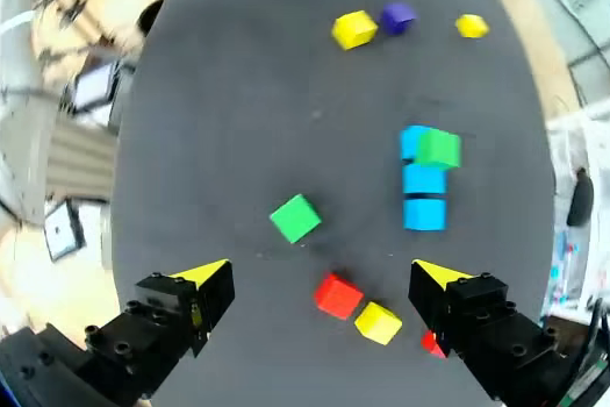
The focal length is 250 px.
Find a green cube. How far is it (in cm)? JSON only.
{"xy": [295, 218], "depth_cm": 19.6}
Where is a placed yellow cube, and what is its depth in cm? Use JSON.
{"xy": [471, 26], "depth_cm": 29.1}
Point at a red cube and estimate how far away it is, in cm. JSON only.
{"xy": [337, 297], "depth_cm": 19.5}
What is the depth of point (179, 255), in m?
0.199
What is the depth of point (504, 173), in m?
0.287
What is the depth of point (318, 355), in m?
0.214
